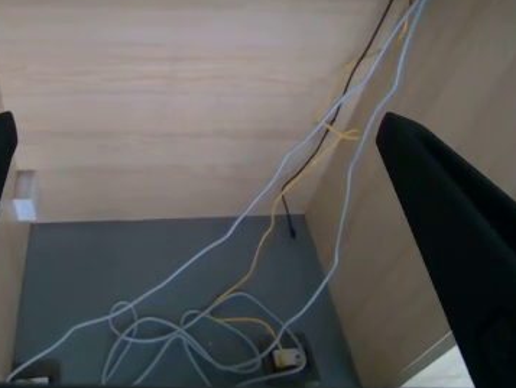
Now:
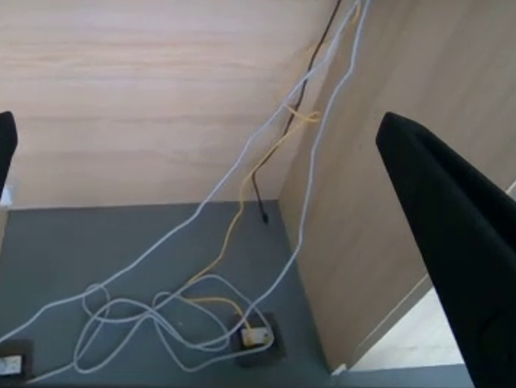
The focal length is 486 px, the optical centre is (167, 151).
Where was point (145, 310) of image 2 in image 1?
[173, 330]
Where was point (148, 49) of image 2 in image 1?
[183, 65]
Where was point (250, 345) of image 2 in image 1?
[282, 367]
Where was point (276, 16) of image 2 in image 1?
[317, 31]
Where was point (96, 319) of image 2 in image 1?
[123, 339]
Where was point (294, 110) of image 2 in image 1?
[329, 126]
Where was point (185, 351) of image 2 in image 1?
[216, 372]
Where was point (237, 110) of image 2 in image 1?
[271, 125]
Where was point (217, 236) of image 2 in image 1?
[245, 252]
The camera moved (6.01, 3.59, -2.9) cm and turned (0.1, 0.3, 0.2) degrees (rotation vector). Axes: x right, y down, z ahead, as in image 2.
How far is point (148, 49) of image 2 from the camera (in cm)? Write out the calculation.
Same point in image 1: (183, 65)
Lens distortion: small
With the camera's turn undone = (183, 65) rotated by (-0.1, -0.3, -0.2) degrees = (180, 66)
Disparity in x = 180 - 148 = 32 px
Pixels from centre = 180 - 167 = 13 px
Depth = (focal length * move right - pixels from centre * move ahead) / disparity = (486 * 6.01 - 13 * (-2.9)) / 32 = (2920.86 - (-37.7)) / 32 = 2958.56 / 32 = 92.5 cm
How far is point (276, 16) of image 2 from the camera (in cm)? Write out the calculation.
Same point in image 1: (317, 31)
Lens distortion: small
With the camera's turn undone = (317, 31) rotated by (-0.1, -0.3, -0.2) degrees = (314, 32)
Disparity in x = 314 - 276 = 38 px
Pixels from centre = 314 - 167 = 147 px
Depth = (focal length * move right - pixels from centre * move ahead) / disparity = (486 * 6.01 - 147 * (-2.9)) / 38 = (2920.86 - (-426.3)) / 38 = 3347.16 / 38 = 88.1 cm
